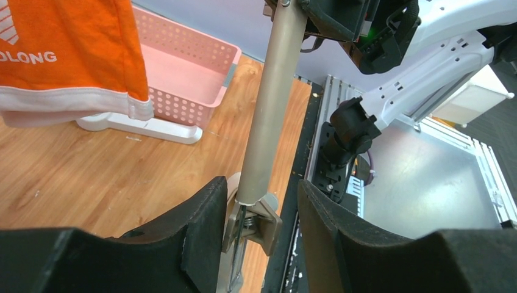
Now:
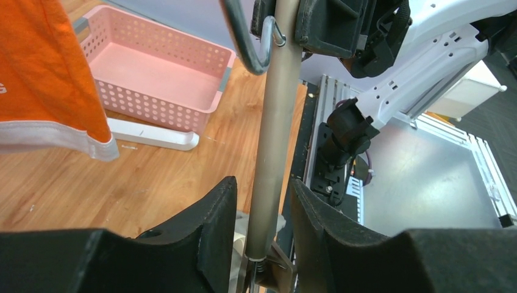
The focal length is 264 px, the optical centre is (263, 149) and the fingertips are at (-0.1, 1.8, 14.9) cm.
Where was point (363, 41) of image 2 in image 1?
[367, 28]
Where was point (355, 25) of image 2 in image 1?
[360, 10]
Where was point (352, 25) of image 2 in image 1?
[357, 10]
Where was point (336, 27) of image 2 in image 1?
[342, 11]
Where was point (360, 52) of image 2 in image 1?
[369, 47]
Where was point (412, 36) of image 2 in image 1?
[420, 37]
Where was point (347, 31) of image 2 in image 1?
[352, 15]
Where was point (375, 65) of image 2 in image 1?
[383, 62]
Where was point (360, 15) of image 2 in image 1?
[365, 1]
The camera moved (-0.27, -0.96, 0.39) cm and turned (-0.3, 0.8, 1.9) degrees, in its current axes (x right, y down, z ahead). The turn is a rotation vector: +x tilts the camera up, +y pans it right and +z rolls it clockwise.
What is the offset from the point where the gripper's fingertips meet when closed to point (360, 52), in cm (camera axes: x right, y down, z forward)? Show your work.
In image 1: (369, 47)
Lens distortion: small
Without the rotation = (369, 47) rotated by (0.3, -0.8, -1.9) degrees = (362, 43)
Disparity in y = 43 - 52 = -9 px, too small to triangulate
Depth by eye ≈ 27.4 cm
Right of the camera = (x - centre x) * depth / focal length = (360 - 263) * 27.4 / 264 = 10.1 cm
Down from the camera = (y - centre y) * depth / focal length = (52 - 149) * 27.4 / 264 = -10.1 cm
From the fingertips = (right, down, depth) - fingertips = (10.1, -10.1, 27.4) - (-0.1, 1.8, 14.9) = (10.2, -11.9, 12.5) cm
Would closing now pinch that exact spot? no
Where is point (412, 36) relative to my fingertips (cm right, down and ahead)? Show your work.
In image 1: (420, 37)
Lens distortion: small
Without the rotation = (420, 37) rotated by (0.3, -0.8, -1.9) degrees = (412, 31)
Disparity in y = 31 - 36 = -5 px, too small to triangulate
Depth by eye ≈ 29.1 cm
Right of the camera ≈ 16.7 cm
Down from the camera ≈ -12.5 cm
From the fingertips = (right, down, depth) - fingertips = (16.7, -12.5, 29.1) - (-0.1, 1.8, 14.9) = (16.8, -14.3, 14.2) cm
Would closing now pinch that exact spot? no
